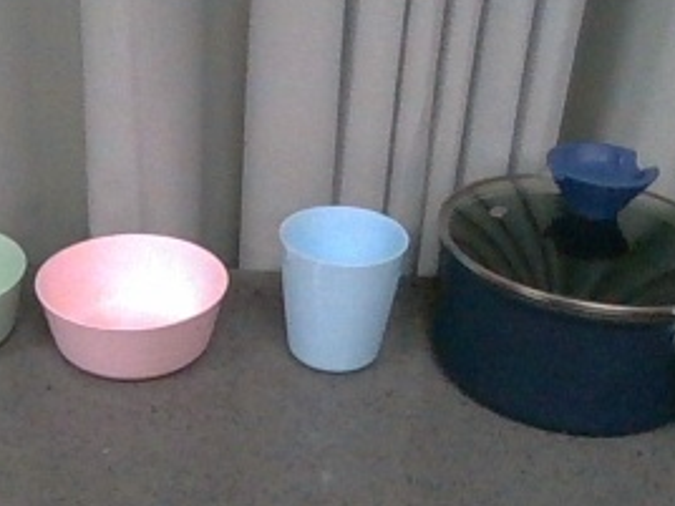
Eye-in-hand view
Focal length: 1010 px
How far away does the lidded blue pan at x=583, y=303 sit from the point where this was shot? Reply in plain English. The distance from the camera to the lidded blue pan at x=583, y=303 is 52.6 centimetres.
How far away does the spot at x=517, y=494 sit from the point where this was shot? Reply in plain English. The distance from the camera to the spot at x=517, y=494 is 51.9 centimetres.
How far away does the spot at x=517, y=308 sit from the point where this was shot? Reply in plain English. The distance from the camera to the spot at x=517, y=308 is 54.2 centimetres.
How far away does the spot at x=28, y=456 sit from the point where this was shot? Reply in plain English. The distance from the camera to the spot at x=28, y=456 is 50.3 centimetres.
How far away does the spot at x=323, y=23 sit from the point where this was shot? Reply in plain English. The distance from the camera to the spot at x=323, y=23 is 61.4 centimetres.
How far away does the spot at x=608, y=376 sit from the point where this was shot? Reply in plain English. The distance from the camera to the spot at x=608, y=376 is 54.5 centimetres.
